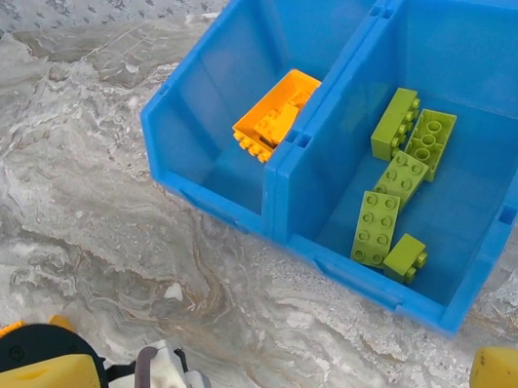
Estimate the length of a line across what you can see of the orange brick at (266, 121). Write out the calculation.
Physical size ≈ 10.4 cm
Endpoints: (245, 149), (303, 73)
Size in pixels = √((303 - 245)² + (149 - 73)²) = 96 px
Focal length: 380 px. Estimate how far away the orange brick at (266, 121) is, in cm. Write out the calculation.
Depth = focal length · physical size / size in pixels = 380 · 10.4 / 96 = 41.2 cm
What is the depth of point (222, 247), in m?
0.393
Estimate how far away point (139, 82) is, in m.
0.537
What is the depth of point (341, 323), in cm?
33.0
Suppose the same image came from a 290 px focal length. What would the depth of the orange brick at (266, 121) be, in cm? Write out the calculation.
Depth = focal length · physical size / size in pixels = 290 · 10.4 / 96 = 31.4 cm
